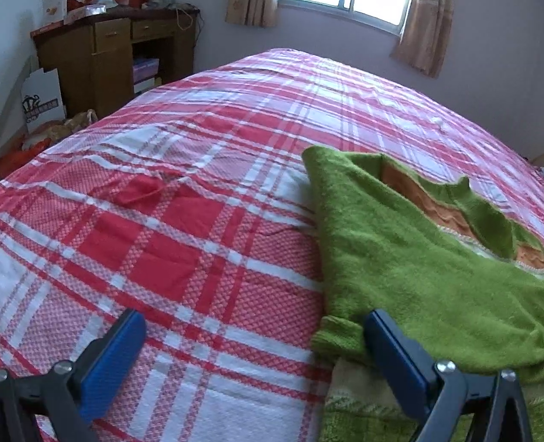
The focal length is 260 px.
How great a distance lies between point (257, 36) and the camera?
166.6 centimetres

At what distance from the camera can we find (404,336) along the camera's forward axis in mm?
87

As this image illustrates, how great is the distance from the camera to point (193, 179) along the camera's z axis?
175mm

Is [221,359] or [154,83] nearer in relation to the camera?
[221,359]

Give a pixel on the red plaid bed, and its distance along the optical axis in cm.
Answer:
[182,219], 14.9 cm

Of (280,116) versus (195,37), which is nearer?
(280,116)

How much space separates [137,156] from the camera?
0.186 m

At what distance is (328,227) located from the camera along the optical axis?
14.9cm

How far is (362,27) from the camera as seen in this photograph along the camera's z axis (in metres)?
1.466

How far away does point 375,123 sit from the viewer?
37.8cm

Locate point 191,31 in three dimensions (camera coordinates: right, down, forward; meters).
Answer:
(-0.590, -1.503, 1.585)

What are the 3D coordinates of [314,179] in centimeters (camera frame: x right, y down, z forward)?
(3.0, -3.0, 18.2)

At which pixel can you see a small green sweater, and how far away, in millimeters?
(422, 270), 145 millimeters

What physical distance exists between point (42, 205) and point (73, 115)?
1499 millimetres

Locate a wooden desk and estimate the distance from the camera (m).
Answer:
(109, 55), 0.973 m

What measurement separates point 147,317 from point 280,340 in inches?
2.47

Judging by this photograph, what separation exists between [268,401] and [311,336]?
39mm

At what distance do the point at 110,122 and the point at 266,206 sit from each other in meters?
0.235

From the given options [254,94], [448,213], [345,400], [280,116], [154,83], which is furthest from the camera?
[154,83]

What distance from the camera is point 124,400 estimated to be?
0.247 feet
